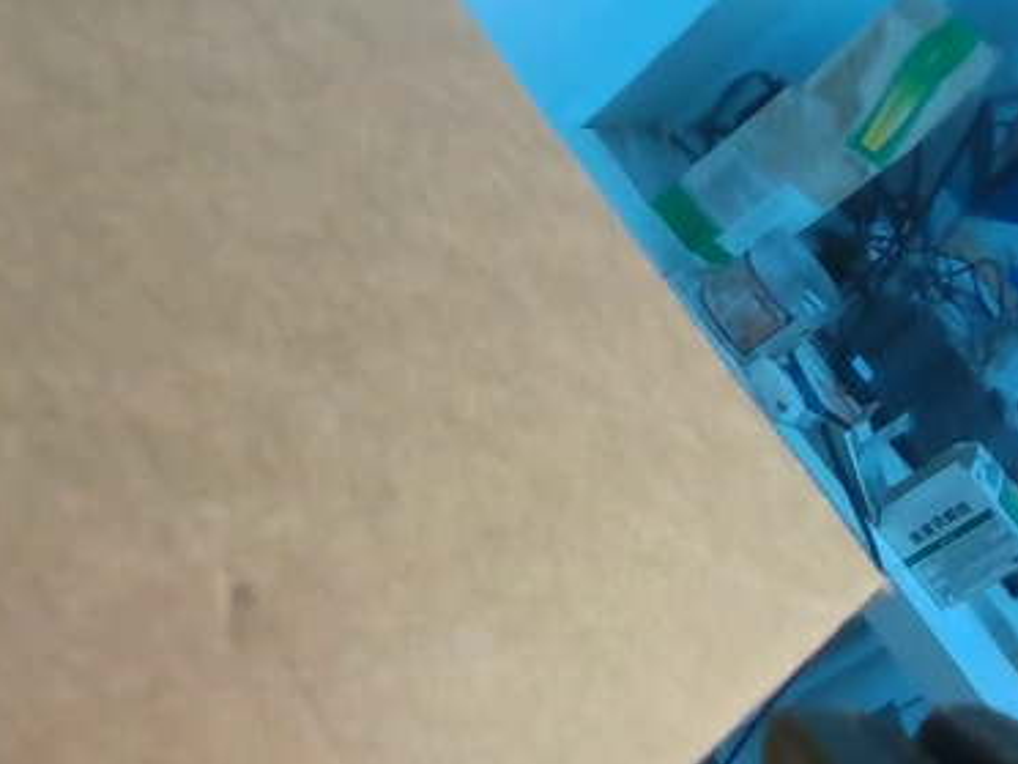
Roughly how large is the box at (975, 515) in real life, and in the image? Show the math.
Real span ≈ 9.2 cm
Edges: (907, 564), (1017, 486)
Span in pixels = √((1017 - 907)² + (564 - 486)²) = 135 px
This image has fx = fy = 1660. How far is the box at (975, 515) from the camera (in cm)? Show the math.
Depth = focal length · real span / span in pixels = 1660 · 9.2 / 135 = 113.1 cm
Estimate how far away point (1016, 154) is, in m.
1.67
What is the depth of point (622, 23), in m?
1.04
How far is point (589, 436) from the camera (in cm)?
16.3
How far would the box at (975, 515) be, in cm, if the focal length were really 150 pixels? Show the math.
Depth = focal length · real span / span in pixels = 150 · 9.2 / 135 = 10.2 cm
